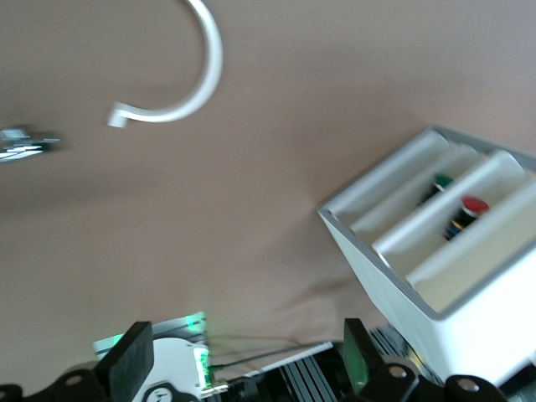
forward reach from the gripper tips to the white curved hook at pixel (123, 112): 0.245 metres.
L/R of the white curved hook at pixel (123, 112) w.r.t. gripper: Left.
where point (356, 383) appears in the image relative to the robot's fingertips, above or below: Below.
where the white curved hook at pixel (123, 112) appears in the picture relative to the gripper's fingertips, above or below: Above.
